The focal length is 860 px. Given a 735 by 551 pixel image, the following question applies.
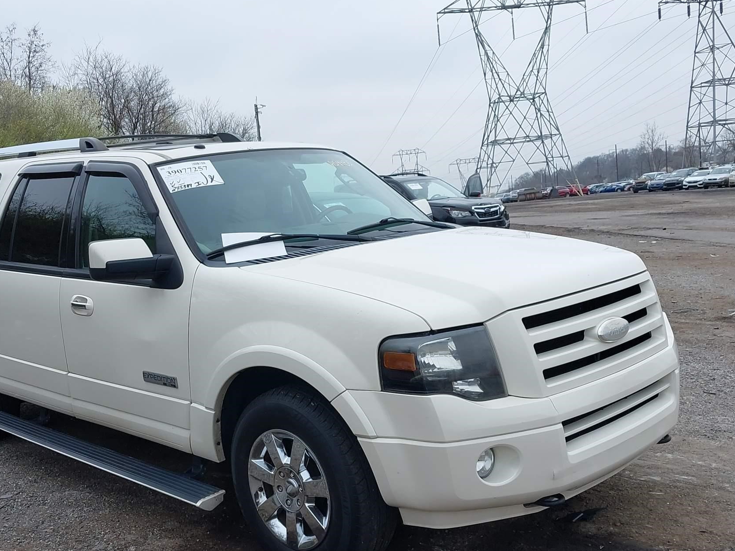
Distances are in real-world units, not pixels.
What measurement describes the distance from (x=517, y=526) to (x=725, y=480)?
1.35 meters

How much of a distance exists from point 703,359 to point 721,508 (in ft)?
11.5

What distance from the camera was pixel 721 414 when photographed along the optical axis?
6.06 metres

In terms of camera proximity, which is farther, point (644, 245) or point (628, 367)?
point (644, 245)

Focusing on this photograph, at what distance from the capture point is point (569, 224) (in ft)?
91.5

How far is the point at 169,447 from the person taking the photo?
5415mm

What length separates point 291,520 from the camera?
373cm

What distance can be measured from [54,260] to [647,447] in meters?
3.42

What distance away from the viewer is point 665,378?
4101 mm

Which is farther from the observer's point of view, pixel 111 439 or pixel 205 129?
pixel 205 129

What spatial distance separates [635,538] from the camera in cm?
406

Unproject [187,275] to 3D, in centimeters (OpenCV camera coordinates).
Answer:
(-88, 0, 413)

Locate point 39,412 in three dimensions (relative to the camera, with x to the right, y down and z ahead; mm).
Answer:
(-2620, 1095, 6633)

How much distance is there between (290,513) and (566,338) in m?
1.41

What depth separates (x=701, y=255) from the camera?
15.6 m

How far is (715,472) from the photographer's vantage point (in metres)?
4.92

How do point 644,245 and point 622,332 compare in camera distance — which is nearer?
point 622,332

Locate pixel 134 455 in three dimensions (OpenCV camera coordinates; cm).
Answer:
(-155, 120, 556)

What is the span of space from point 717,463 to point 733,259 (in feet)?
34.4

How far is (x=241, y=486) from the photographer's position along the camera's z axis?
3.92m

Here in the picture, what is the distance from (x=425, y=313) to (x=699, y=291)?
912cm

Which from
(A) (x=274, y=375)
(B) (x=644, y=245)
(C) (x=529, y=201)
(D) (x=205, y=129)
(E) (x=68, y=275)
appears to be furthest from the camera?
(C) (x=529, y=201)

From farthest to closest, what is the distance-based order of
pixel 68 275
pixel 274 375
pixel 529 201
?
pixel 529 201 > pixel 68 275 > pixel 274 375
